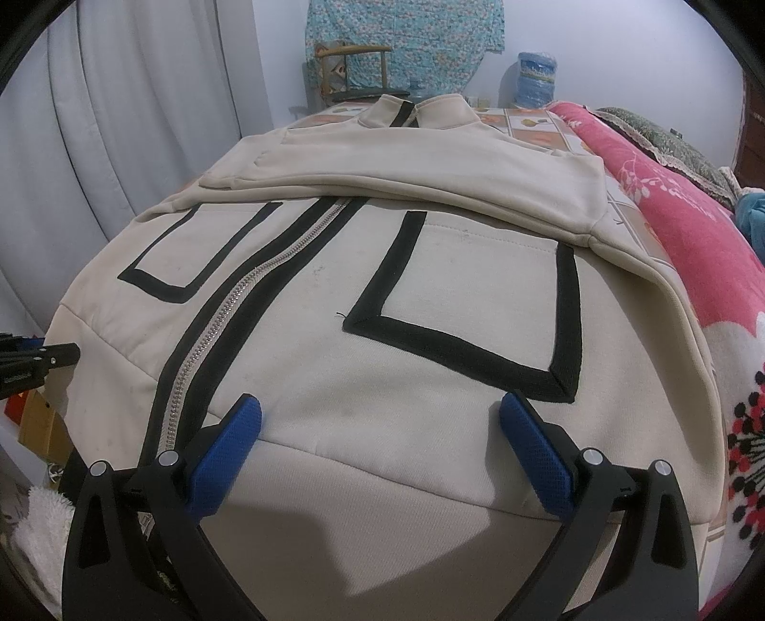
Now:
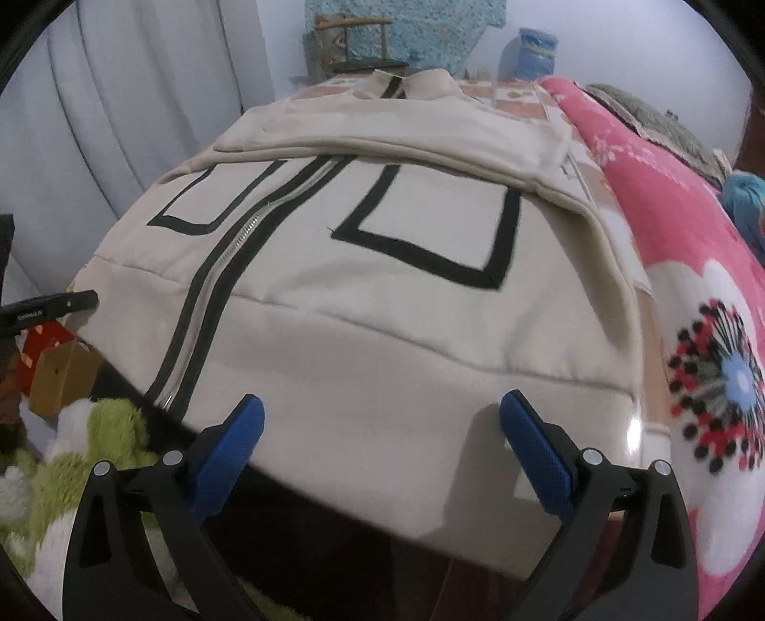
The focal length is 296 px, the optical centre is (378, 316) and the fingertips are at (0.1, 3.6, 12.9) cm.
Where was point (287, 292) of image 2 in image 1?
[285, 419]
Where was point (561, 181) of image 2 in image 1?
[618, 233]
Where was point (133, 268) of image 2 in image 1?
[99, 337]
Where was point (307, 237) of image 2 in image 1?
[311, 326]
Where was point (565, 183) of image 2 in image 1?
[623, 236]
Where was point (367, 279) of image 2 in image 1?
[399, 401]
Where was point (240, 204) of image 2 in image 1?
[224, 260]
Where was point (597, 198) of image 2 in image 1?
[649, 249]
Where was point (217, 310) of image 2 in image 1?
[193, 425]
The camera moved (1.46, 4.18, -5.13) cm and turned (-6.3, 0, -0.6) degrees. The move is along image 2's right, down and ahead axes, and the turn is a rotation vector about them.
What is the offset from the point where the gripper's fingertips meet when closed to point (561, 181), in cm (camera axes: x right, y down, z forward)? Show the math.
In image 1: (618, 233)
Lens distortion: too large to triangulate
Depth by eye ~ 19.3 cm
Right of the camera ~ 15.3 cm
Down from the camera ~ -11.3 cm
Offset = (right, down, depth) - fingertips = (15.3, -11.3, 19.3) - (0.1, 3.6, 12.9) = (15.2, -14.9, 6.4) cm
Between the fingers? no
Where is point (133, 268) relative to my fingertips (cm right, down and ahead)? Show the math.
In image 1: (99, 337)
Lens distortion: too large to triangulate
Depth by eye ~ 20.2 cm
Right of the camera ~ -22.9 cm
Down from the camera ~ -4.5 cm
Offset = (right, down, depth) - fingertips = (-22.9, -4.5, 20.2) - (0.1, 3.6, 12.9) = (-23.0, -8.1, 7.3) cm
Between the fingers? no
